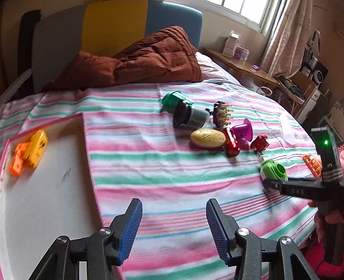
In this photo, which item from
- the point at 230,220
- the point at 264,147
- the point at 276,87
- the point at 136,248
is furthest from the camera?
the point at 276,87

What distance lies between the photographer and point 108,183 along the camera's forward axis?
7.70 inches

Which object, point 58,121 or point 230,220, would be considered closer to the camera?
point 230,220

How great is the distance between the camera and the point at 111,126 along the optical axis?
28.0 cm

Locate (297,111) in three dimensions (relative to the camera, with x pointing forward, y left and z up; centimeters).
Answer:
(156.9, -169.4, 46.3)

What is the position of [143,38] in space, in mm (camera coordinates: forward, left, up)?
(596, 128, 477)

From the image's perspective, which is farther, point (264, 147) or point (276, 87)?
point (276, 87)

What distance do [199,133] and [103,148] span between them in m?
0.171

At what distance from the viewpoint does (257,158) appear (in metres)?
0.304

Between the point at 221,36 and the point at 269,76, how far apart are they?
565 millimetres

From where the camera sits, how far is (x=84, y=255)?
0.179 ft

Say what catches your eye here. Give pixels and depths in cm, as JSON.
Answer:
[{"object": "tray", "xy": [44, 185], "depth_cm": 16.4}]

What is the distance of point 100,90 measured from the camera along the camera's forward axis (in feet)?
1.217

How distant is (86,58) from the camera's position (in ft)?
1.073

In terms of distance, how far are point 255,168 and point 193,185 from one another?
0.153 meters

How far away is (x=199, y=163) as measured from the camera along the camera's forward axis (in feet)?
0.858

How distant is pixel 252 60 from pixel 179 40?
128.3 cm

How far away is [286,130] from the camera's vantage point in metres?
0.404
